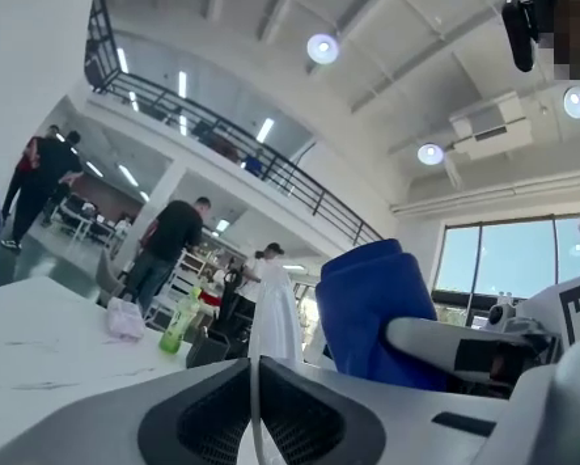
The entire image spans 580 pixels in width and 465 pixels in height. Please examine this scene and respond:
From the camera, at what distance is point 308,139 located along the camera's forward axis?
5.78 meters

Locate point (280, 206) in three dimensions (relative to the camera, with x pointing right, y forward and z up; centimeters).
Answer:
(-16.0, 366.1, 48.2)

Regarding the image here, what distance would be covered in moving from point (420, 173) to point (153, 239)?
6.58 metres

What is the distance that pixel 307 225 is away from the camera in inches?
153.44

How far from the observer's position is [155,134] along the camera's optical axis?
2785 millimetres

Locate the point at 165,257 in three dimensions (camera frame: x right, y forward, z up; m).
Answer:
(-1.267, 1.769, -0.233)

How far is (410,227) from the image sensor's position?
531.8 cm

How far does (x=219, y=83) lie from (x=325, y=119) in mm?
3143

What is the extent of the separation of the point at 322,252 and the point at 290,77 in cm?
422.3

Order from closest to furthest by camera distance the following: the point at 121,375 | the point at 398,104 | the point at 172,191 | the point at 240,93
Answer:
the point at 121,375 < the point at 172,191 < the point at 398,104 < the point at 240,93

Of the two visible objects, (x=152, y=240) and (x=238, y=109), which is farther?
(x=238, y=109)

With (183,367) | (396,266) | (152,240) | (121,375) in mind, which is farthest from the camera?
(152,240)

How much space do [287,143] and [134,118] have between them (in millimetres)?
4476

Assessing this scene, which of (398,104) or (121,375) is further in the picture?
(398,104)

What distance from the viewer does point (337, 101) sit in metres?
4.88

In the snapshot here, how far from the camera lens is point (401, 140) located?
498.4 centimetres

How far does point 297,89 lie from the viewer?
4467 millimetres

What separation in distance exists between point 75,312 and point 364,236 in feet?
17.56

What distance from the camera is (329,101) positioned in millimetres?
4794

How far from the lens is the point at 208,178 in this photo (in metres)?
3.17

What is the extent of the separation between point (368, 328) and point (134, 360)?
0.51m

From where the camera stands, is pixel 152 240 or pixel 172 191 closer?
pixel 152 240

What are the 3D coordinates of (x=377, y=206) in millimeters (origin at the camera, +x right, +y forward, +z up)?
(2417, 5478, 745)
